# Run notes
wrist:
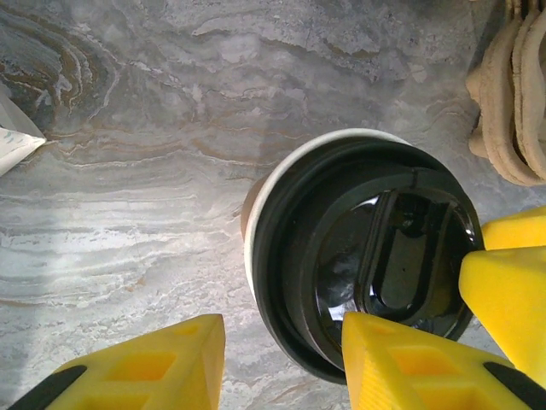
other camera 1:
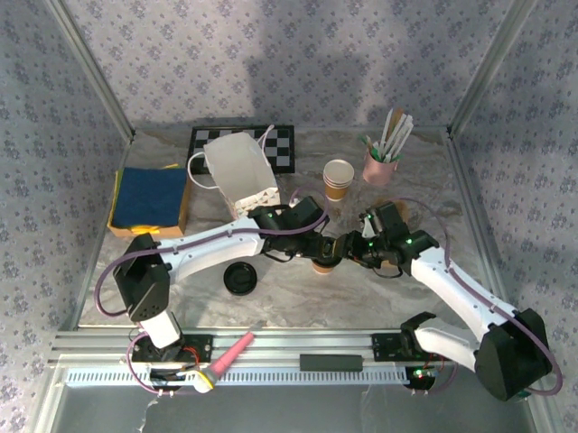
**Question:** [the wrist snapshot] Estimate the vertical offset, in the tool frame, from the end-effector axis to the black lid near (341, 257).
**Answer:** up 12 millimeters

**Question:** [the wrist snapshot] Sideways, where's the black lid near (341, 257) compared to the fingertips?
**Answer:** right 18 millimeters

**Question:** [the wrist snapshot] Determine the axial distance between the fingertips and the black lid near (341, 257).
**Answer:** around 18 millimeters

